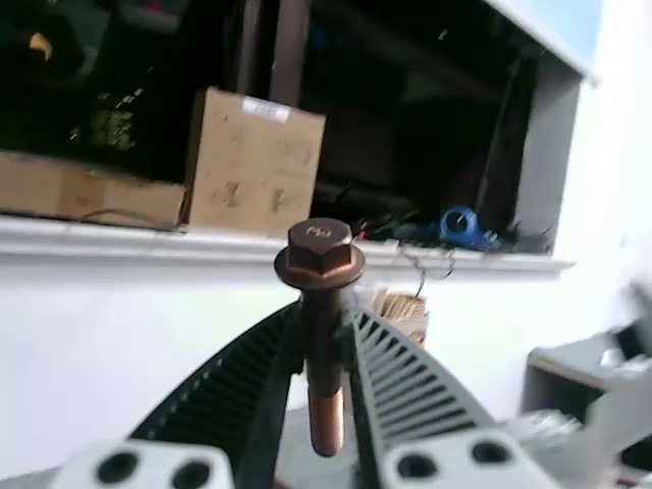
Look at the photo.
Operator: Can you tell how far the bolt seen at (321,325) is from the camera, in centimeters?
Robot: 12.2 centimeters
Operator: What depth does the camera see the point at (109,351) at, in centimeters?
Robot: 54.0 centimeters
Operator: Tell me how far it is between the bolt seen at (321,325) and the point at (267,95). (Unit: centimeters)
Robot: 64.3 centimeters
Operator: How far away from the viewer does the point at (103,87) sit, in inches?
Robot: 23.3 inches
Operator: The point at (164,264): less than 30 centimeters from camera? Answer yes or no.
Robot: no
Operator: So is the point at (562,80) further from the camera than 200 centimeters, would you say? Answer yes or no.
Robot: no
